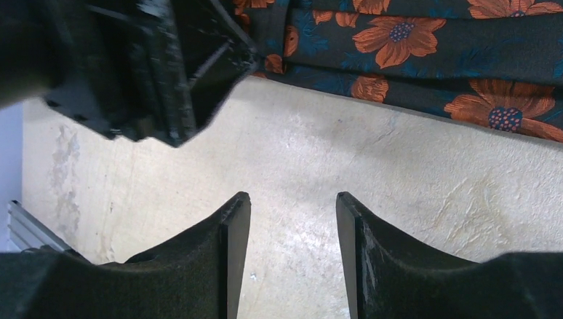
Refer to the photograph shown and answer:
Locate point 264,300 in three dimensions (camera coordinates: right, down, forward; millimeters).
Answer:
(-13, 108, 240)

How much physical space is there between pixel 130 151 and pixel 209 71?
0.812 feet

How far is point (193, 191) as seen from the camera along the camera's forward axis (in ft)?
0.953

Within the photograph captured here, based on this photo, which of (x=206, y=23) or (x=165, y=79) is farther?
(x=206, y=23)

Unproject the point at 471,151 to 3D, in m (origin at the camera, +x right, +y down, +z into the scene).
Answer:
(0.095, -0.004, 0.153)

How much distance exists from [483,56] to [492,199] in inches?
2.69

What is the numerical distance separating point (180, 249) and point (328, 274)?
0.479 feet

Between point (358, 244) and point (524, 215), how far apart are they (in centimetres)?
9.7

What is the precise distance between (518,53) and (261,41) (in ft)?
0.486

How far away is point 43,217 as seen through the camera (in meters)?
0.538

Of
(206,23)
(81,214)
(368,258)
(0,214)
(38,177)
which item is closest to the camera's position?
(368,258)

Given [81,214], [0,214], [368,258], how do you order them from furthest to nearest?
[0,214] > [81,214] > [368,258]

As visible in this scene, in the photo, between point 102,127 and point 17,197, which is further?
point 17,197

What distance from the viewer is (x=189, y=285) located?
67 mm

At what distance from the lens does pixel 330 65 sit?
0.188 meters

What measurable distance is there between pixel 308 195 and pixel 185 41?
12.3cm

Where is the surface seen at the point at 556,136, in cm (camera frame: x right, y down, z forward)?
(11.9, -1.0, 12.9)

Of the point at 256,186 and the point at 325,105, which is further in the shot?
the point at 256,186

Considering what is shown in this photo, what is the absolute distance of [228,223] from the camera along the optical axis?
0.102 metres

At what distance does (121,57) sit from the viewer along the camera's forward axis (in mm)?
121

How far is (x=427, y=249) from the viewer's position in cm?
7.9

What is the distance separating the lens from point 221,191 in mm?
267

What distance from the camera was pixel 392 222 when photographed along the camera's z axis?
178 mm
